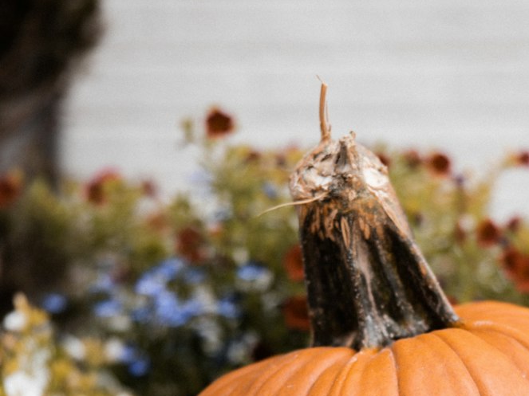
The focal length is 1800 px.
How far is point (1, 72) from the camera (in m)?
1.457
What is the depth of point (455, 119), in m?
1.956
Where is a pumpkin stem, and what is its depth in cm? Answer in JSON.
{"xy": [361, 251], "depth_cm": 87.5}
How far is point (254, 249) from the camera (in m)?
1.172
